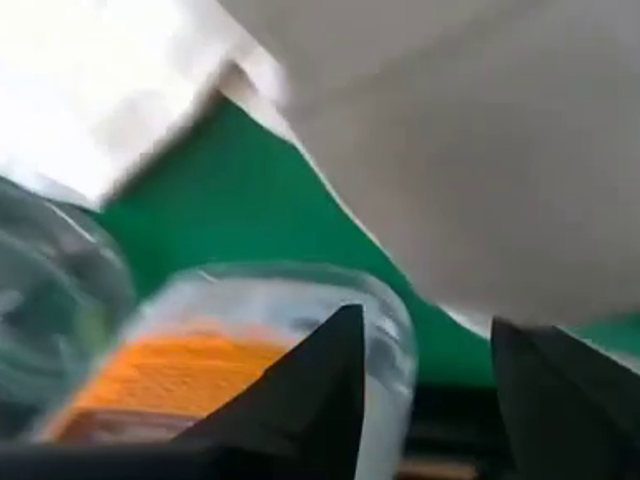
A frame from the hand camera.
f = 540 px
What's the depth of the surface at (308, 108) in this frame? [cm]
It's 12.4 cm away.
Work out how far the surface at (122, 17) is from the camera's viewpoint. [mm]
Around 118 mm.
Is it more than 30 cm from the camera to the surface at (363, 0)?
no
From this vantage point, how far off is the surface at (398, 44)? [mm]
The depth is 111 mm.
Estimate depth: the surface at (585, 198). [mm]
That's 118 mm.
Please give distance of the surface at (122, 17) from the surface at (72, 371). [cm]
11.3 cm or so.
